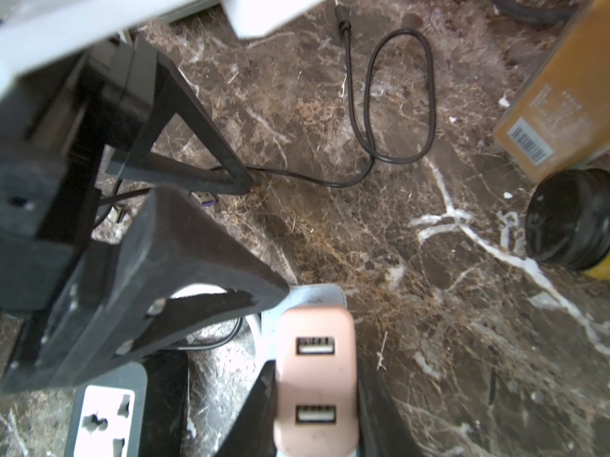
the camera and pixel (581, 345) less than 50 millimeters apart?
no
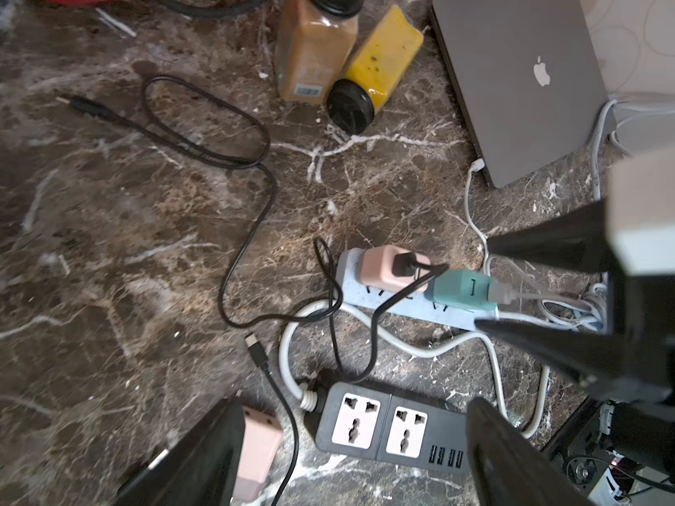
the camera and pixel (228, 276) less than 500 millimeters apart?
yes
